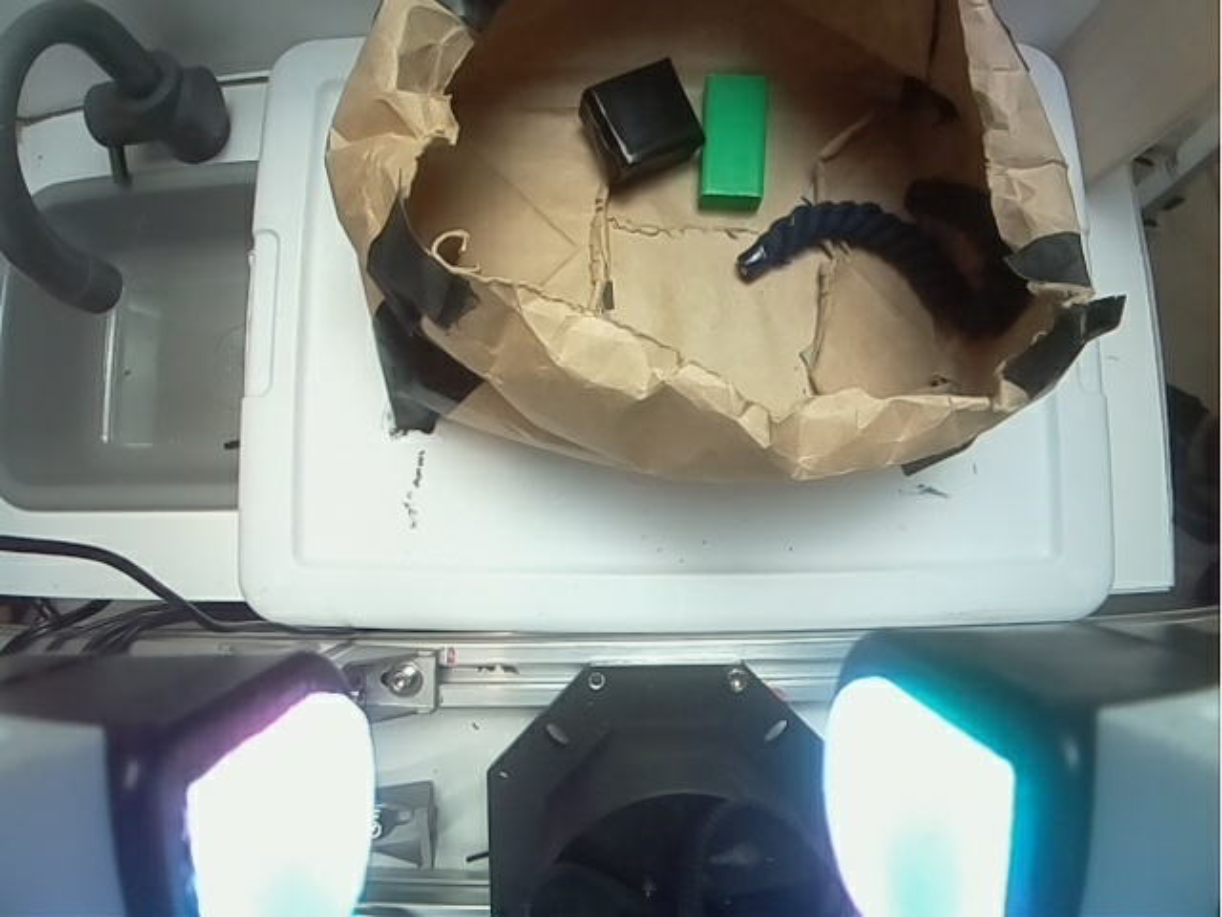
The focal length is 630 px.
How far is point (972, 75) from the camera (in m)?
0.20
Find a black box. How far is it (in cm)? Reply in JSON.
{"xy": [644, 121], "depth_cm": 27.8}
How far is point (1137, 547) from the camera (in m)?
0.28
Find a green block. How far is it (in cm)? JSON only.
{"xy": [734, 136], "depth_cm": 28.9}
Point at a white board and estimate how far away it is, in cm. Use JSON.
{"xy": [667, 533], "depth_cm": 28.7}
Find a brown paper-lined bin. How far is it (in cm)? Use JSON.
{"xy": [573, 354], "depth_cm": 17.6}
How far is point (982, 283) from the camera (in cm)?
26.7
